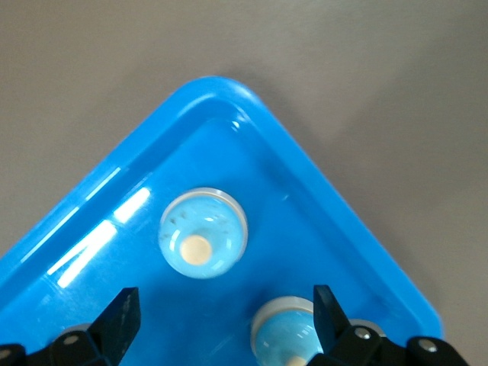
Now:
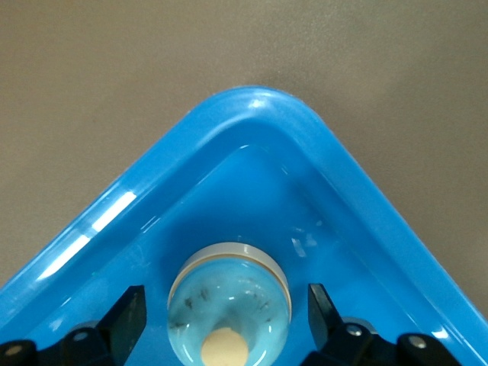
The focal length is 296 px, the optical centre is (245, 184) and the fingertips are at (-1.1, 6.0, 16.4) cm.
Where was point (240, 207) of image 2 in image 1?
[211, 162]
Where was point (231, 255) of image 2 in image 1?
[204, 194]
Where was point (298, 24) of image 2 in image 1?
[251, 32]
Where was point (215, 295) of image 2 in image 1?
[191, 216]
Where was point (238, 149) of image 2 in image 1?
[207, 121]
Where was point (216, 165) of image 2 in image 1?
[192, 133]
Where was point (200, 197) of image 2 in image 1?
[181, 156]
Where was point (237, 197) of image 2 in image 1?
[208, 155]
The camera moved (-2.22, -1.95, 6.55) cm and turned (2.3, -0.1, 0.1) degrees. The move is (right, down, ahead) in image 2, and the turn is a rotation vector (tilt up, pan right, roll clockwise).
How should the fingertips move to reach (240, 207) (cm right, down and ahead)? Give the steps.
Match in image 1: (211, 162)
Lens distortion: small
Corrected for the turn = (211, 162) rotated by (-2.3, 0.1, -0.1) degrees = (212, 174)
Parallax in y = 174 − 207 = -33 px
Pixels from centre = 174 − 184 = -10 px
Depth = (focal length × move down − pixels from centre × move ahead) ÷ parallax = (296 × (-1.95) − (-10) × 6.55) ÷ (-33) = (-577.2 − (-65.5)) ÷ (-33) = -511.7 ÷ (-33) = 15.5 cm
Right of the camera = (x − centre x) × depth ÷ focal length = (240 − 245) × 15.5 ÷ 296 = -0.3 cm
Down from the camera = (y − centre y) × depth ÷ focal length = (207 − 184) × 15.5 ÷ 296 = 1.2 cm
Offset = (right, down, depth) − fingertips = (-0.3, 1.2, 15.5) − (-1.1, 6.0, 16.4) = (0.8, -4.8, -0.9) cm
If I closed now, would that point be between the fingertips? no
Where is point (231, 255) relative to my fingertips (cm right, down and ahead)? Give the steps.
Match in image 1: (204, 194)
Lens distortion: small
Corrected for the turn = (204, 194) rotated by (-2.3, 0.1, -0.1) degrees = (204, 206)
Parallax in y = 206 − 255 = -49 px
Pixels from centre = 206 − 184 = 22 px
Depth = (focal length × move down − pixels from centre × move ahead) ÷ parallax = (296 × (-1.95) − 22 × 6.55) ÷ (-49) = (-577.2 − 144.1) ÷ (-49) = -721.3 ÷ (-49) = 14.7 cm
Right of the camera = (x − centre x) × depth ÷ focal length = (231 − 245) × 14.7 ÷ 296 = -0.7 cm
Down from the camera = (y − centre y) × depth ÷ focal length = (255 − 184) × 14.7 ÷ 296 = 3.5 cm
Offset = (right, down, depth) − fingertips = (-0.7, 3.5, 14.7) − (-1.1, 6.0, 16.4) = (0.4, -2.5, -1.7) cm
If I closed now, would that point be between the fingertips? no
